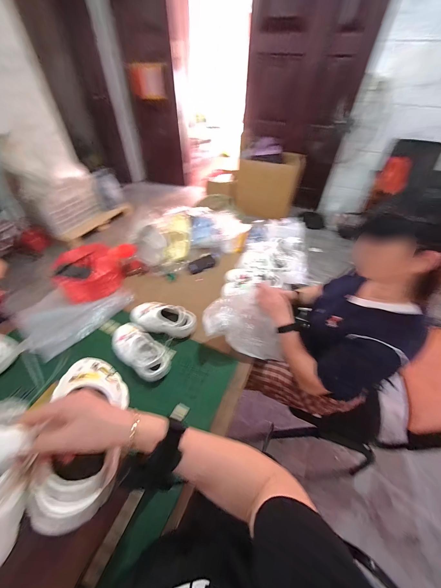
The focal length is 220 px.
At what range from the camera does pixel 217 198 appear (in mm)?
1786

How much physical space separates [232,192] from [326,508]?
9.340 ft

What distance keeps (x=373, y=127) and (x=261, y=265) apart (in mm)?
2132

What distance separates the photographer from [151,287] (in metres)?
1.07

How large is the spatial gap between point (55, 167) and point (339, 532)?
3252 millimetres

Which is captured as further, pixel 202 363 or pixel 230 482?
pixel 202 363

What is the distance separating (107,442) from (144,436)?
1.64 inches

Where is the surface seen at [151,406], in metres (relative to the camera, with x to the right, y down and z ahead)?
(-0.236, 0.387, 0.752)

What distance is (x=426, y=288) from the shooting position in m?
0.52

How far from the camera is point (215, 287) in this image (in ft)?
3.81

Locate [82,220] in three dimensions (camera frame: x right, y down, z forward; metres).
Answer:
(-1.483, -0.789, 2.347)

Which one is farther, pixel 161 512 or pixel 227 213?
pixel 227 213

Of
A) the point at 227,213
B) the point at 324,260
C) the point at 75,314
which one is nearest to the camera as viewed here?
the point at 75,314

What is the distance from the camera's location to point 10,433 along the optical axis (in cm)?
23.3

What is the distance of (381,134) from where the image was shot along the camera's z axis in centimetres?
207.7

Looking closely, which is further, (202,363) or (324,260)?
(324,260)

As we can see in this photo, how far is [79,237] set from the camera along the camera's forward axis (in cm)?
237.9

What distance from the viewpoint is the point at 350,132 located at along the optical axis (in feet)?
7.10

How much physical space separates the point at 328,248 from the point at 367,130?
1152 millimetres

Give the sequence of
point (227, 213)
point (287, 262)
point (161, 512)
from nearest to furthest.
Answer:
point (161, 512) → point (287, 262) → point (227, 213)

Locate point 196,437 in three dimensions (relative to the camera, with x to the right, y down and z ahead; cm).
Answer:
(-3.1, 18.8, 28.5)

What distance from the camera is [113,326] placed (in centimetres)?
90.2

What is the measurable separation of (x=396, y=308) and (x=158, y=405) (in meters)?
0.79
